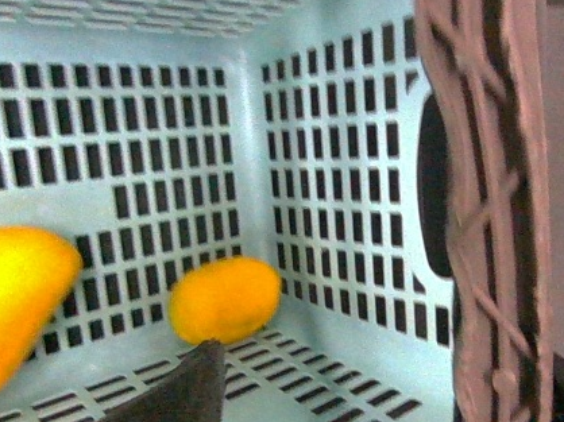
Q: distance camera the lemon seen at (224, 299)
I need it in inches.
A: 14.2 in.
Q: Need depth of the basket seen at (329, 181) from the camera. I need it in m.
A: 0.358 m.
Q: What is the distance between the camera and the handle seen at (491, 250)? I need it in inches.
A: 3.0 in.
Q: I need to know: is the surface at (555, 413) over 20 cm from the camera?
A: No.
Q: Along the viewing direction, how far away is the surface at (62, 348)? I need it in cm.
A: 32.1 cm.
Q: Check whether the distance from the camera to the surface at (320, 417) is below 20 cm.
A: No.
